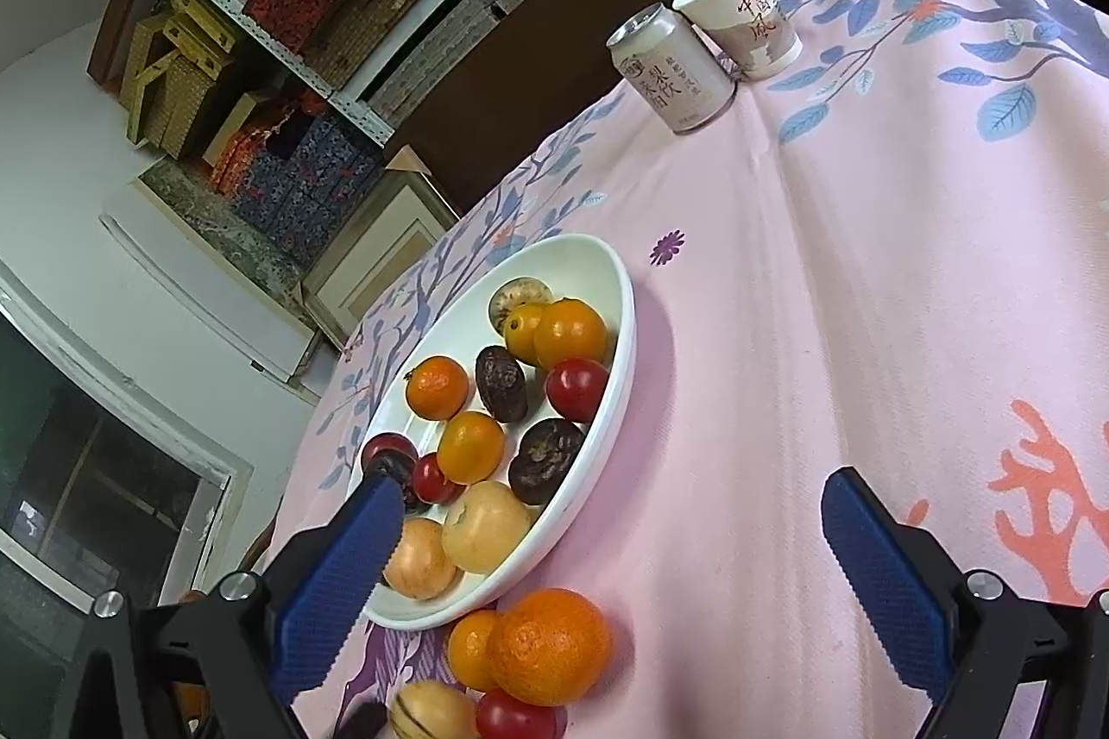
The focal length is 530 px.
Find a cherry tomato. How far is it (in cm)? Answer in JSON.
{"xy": [575, 385], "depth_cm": 23.2}
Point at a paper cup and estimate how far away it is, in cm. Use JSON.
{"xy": [728, 0], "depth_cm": 30.8}
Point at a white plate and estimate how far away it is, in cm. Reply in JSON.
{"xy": [579, 265], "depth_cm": 31.4}
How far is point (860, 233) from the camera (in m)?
0.201
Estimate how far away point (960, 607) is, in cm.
6.1
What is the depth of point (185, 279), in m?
1.178
